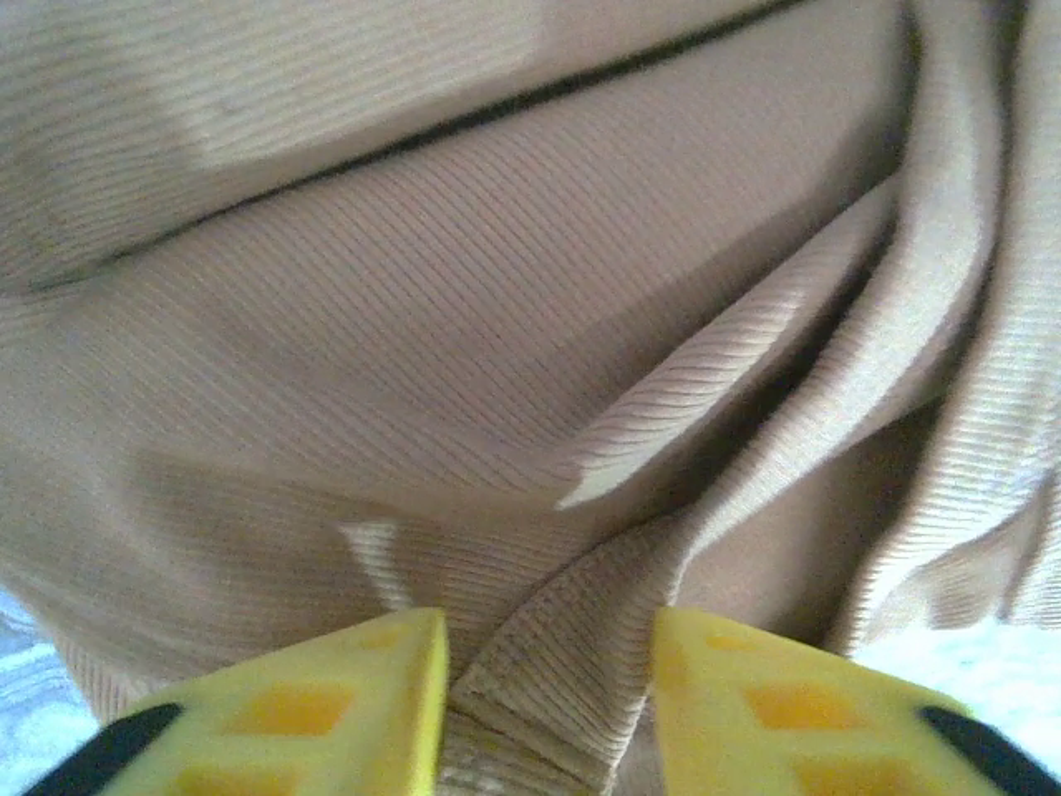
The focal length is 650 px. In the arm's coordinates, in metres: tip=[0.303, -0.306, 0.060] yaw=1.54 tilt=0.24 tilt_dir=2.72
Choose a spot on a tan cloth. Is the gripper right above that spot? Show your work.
Tan cloth: at (690, 324)
Spot straight below the gripper: (546, 633)
Error right in the picture ~ 0.022 m
Error up in the picture ~ 0.044 m
Picture right, in the arm's axes = (cos(yaw), sin(yaw)) = (cos(1.54), sin(1.54)) = (0.031, 1.000)
Picture up, in the arm's axes = (-sin(yaw), cos(yaw)) = (-1.000, 0.031)
Move = error right * picture right + error up * picture up = 0.022 * (0.031, 1.000) + 0.044 * (-1.000, 0.031) = (-0.043, 0.023) m
Target = tip + move = (0.303, -0.306) + (-0.043, 0.023) = (0.260, -0.283) m
Length of the move = sqrt((-0.043)**2 + 0.023**2) = 0.049 m
Lined up (within 0.02 m)? 0.049 >= 0.02, so no
